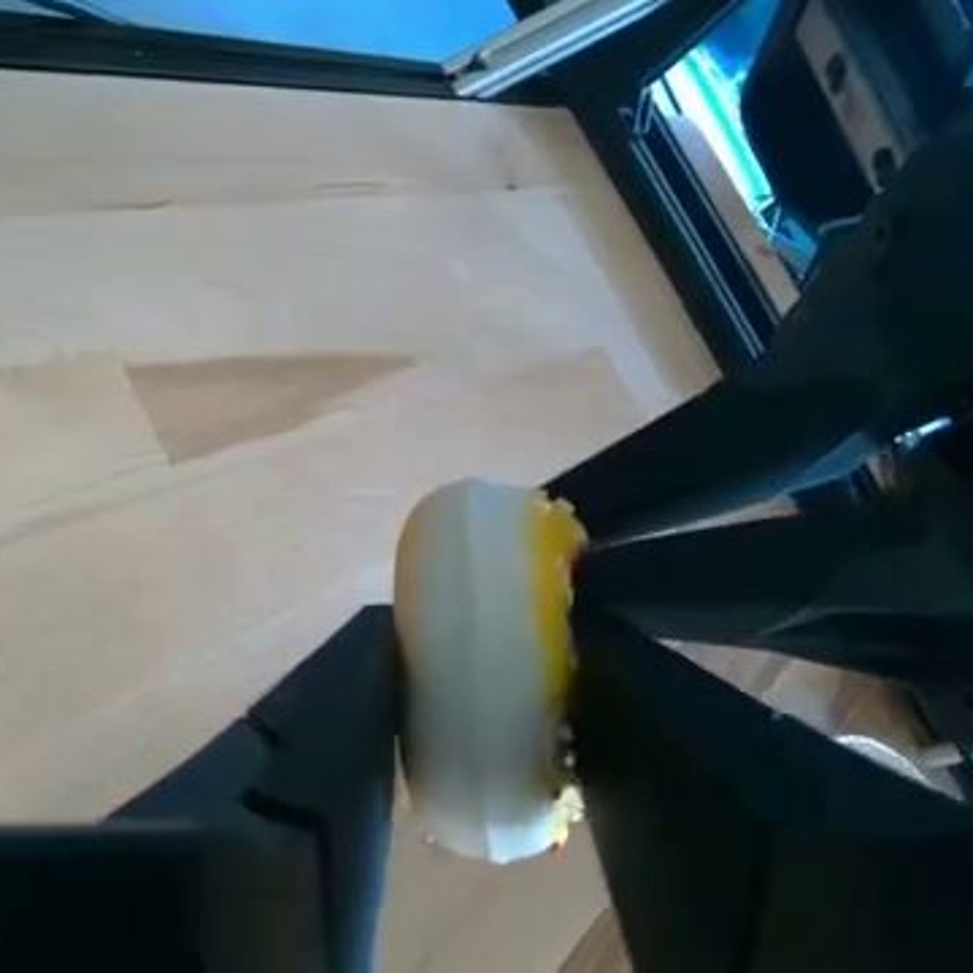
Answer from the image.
Fingertips to the cream underside near <436, 650>: how far (centimetres)?
1.6 centimeters
